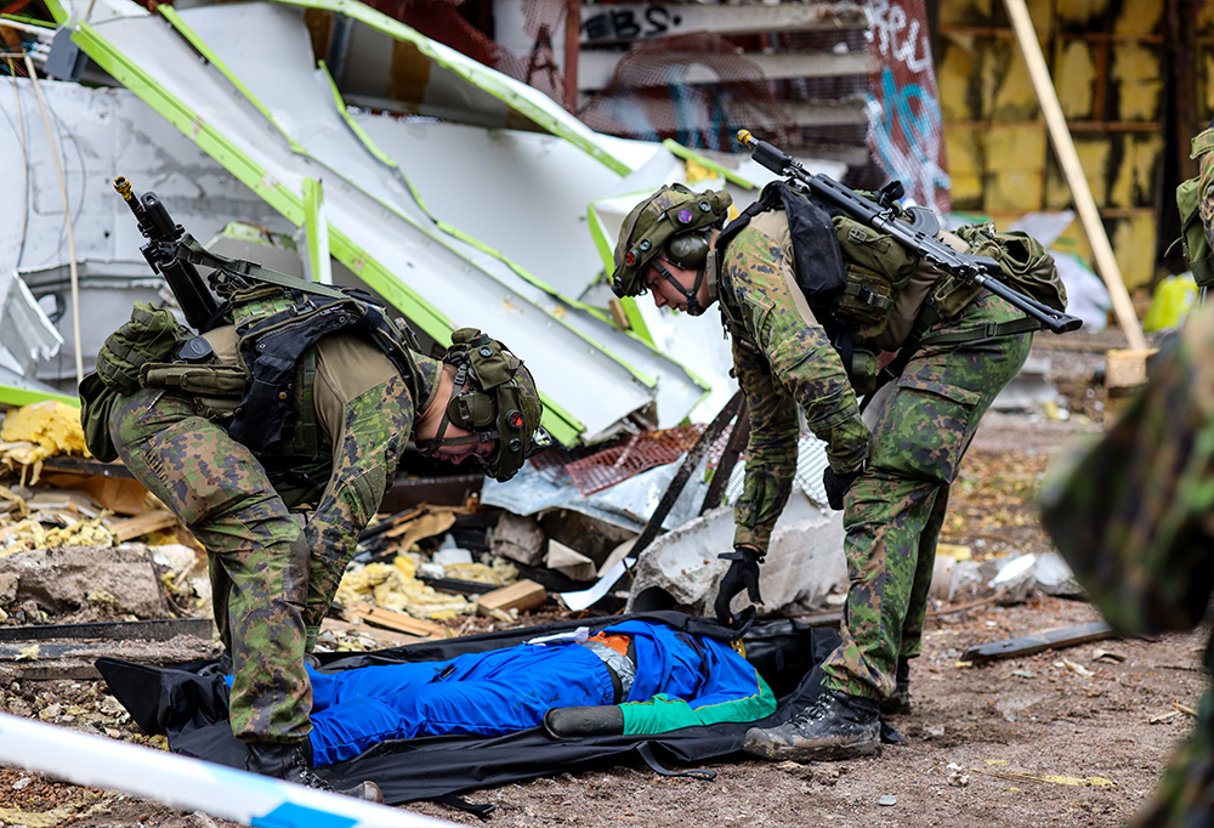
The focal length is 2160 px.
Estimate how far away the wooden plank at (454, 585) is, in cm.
964.1
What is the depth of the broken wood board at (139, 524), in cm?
919.5
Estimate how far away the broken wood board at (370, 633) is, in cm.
828.9
